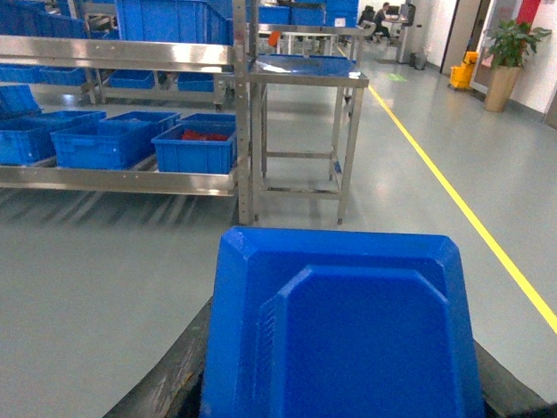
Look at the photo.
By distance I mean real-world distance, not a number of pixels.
* **Distance (the point at (232, 175), the point at (241, 198)):** 0.2 meters
* **the point at (258, 211) depth (from camera):** 2.0 meters
* **depth of the point at (240, 178):** 1.8 meters
* **the point at (232, 175) depth (from camera):** 1.7 meters
* **viewer distance to the point at (241, 198):** 1.9 meters
